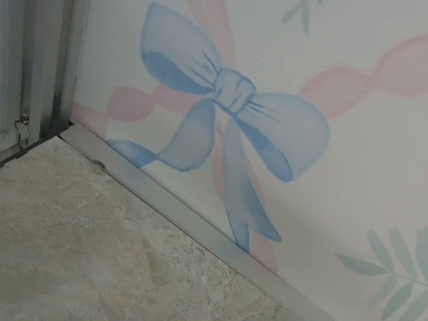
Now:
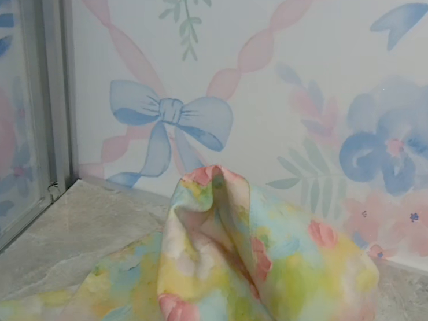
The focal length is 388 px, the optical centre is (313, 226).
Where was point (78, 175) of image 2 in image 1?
[69, 119]
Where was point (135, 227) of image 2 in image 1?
[110, 262]
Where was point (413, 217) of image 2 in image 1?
out of view
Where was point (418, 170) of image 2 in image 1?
out of view
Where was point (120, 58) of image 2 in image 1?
out of view
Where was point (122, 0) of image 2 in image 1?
out of view
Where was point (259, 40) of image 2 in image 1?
out of view
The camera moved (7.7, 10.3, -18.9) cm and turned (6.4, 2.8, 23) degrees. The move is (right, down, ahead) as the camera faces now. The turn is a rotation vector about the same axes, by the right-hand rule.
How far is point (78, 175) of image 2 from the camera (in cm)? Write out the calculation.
Match in image 1: (69, 119)
Lens distortion: small, but non-square pixels can throw off triangulation
Depth ≈ 50.5 cm
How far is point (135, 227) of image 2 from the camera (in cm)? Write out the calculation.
Match in image 1: (110, 262)
Lens distortion: small
Corrected for the turn = (110, 262) rotated by (-6.4, -2.8, -23) degrees = (120, 392)
Disparity in y = 392 - 227 = 165 px
Pixels from centre = 392 - 226 = 166 px
Depth = (focal length * move down - pixels from centre * move ahead) / disparity = (388 * 10.3 - 166 * (-18.9)) / 165 = (3996.4 - (-3137.4)) / 165 = 7133.8 / 165 = 43.2 cm
